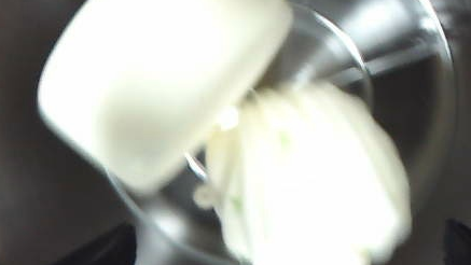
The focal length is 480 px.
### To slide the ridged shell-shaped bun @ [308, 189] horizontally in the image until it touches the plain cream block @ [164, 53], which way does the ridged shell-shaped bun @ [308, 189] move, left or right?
left

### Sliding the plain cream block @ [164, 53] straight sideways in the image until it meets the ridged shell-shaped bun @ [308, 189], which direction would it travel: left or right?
right

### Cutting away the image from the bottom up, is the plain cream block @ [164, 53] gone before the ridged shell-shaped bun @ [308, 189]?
no

